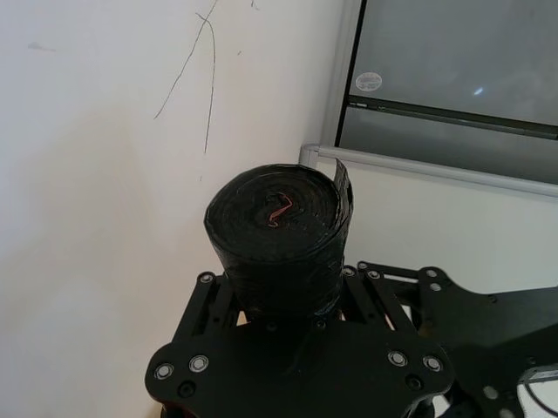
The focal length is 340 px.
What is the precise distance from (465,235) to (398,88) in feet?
2.11

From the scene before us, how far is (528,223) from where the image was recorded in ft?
2.54

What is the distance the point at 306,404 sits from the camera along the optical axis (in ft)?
0.34

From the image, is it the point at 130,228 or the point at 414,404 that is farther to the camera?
the point at 130,228

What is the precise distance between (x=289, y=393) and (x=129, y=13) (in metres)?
0.19

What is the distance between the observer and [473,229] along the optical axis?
797 millimetres

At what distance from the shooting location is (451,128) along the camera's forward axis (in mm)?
1247

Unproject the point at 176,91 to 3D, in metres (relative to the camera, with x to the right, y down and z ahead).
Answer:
(-0.071, -0.077, 0.235)

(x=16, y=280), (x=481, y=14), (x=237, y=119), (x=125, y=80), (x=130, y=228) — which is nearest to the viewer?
(x=16, y=280)

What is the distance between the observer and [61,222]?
16.6cm

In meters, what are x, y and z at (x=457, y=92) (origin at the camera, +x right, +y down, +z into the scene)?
(0.615, -0.387, 1.186)

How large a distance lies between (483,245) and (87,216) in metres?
0.85

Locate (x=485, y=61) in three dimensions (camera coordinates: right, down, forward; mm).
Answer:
(678, -472, 1126)

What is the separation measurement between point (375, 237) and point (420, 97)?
65.4 centimetres

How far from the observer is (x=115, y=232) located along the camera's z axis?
209mm

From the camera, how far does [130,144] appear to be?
20.2 centimetres

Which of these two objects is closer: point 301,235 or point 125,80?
point 301,235

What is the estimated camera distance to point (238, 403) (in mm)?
103

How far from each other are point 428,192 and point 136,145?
0.73 metres

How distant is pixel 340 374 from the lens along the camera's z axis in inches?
4.35

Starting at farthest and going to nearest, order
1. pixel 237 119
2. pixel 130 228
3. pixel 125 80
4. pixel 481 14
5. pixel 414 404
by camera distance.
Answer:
pixel 481 14 > pixel 237 119 > pixel 130 228 > pixel 125 80 > pixel 414 404

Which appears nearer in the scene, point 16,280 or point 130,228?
point 16,280

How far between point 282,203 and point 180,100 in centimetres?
15.7
